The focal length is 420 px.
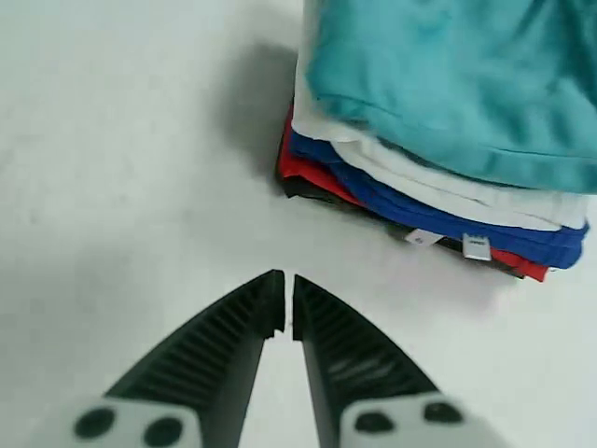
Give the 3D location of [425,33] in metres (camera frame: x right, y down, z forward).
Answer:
(0.051, -0.084, 0.185)

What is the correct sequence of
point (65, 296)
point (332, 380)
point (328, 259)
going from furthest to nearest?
point (328, 259) → point (65, 296) → point (332, 380)

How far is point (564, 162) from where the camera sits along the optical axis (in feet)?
0.578

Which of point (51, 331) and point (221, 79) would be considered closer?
point (51, 331)

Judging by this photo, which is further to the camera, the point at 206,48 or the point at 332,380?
the point at 206,48

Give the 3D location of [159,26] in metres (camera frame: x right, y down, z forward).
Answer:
(-0.093, -0.124, 0.265)

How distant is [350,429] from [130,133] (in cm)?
20.9

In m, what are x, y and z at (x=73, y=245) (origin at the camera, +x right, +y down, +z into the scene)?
(-0.112, 0.010, 0.201)

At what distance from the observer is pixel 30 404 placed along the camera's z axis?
17.2cm

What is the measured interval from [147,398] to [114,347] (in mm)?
124

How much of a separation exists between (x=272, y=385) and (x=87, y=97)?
0.183m

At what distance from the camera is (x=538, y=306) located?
10.32 inches

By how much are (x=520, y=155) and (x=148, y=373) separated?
0.161m

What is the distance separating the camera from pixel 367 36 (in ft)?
0.547

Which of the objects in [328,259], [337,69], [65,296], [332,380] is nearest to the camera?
[332,380]

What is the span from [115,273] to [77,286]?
0.016 m

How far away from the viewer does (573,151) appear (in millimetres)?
178

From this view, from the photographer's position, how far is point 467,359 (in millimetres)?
235

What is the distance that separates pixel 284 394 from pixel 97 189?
13.9cm

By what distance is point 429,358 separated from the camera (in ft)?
0.751

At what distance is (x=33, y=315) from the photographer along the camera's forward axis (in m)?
0.185

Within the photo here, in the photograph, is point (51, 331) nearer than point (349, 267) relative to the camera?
Yes

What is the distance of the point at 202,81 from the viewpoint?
0.258 meters
